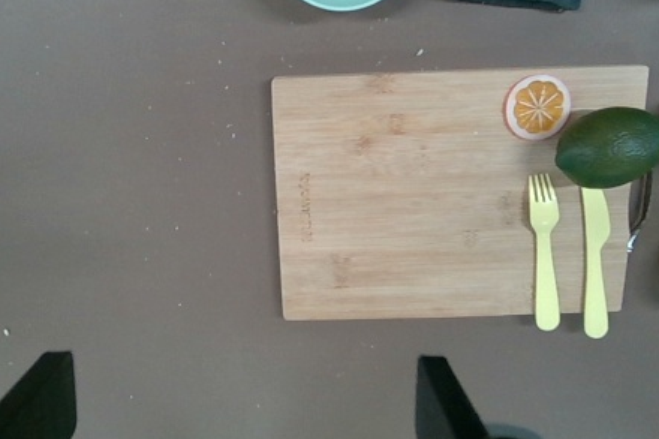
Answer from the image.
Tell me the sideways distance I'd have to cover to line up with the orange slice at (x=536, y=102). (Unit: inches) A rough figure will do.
Roughly 9 in right.

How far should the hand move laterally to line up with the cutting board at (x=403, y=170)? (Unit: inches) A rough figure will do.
Roughly 5 in right for the cutting board at (x=403, y=170).

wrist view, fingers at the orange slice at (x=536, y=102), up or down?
Should be up.

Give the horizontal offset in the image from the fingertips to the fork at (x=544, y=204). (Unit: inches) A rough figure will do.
Estimate: 10 in right.

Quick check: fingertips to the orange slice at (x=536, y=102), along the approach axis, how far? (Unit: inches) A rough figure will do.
Estimated 14 in.

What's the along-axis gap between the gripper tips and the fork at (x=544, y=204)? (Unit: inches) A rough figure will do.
14 in from the fingertips.

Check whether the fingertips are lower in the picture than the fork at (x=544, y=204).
Yes.

